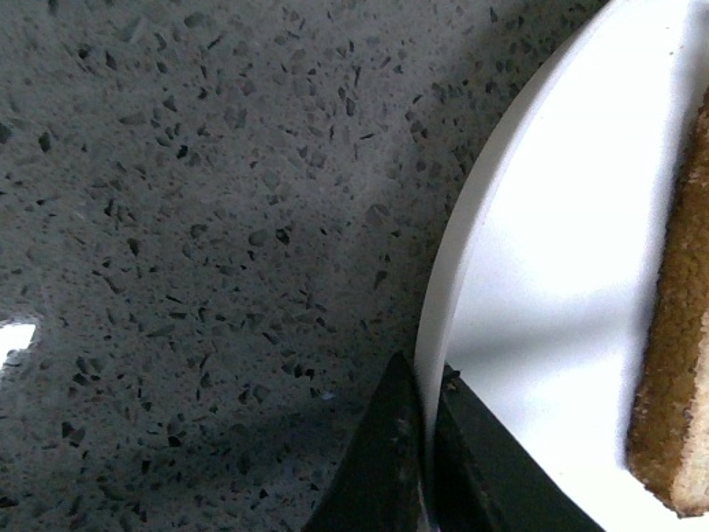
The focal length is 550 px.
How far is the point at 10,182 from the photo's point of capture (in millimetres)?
74

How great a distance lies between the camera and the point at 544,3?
0.105 metres

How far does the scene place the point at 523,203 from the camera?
0.107m

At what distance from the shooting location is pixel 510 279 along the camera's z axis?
109 millimetres

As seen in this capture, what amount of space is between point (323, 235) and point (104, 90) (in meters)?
0.039

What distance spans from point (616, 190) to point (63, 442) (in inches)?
4.46

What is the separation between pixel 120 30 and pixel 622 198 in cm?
10.0

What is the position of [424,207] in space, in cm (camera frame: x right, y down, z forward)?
(1.3, -1.1, 10.1)

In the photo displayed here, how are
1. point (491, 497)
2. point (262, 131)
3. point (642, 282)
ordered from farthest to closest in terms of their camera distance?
point (642, 282)
point (262, 131)
point (491, 497)

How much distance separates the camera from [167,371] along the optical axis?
0.283 ft

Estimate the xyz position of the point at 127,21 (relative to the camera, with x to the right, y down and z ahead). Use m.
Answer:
(-0.032, -0.035, 0.077)

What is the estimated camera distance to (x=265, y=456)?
95 millimetres

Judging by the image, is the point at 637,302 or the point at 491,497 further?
the point at 637,302

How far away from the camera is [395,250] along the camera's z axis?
0.099 meters

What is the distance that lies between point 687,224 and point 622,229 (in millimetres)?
14

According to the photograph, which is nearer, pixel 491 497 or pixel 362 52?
pixel 491 497

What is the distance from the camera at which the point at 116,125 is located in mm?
79

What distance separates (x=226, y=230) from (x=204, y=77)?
0.076 feet

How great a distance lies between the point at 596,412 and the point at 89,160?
4.51 inches

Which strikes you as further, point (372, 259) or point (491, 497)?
point (372, 259)

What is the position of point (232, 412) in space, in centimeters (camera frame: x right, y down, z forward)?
(-2.1, 2.5, 9.2)

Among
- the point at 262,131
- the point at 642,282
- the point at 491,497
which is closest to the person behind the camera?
the point at 491,497

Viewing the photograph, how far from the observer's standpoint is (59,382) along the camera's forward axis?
80mm
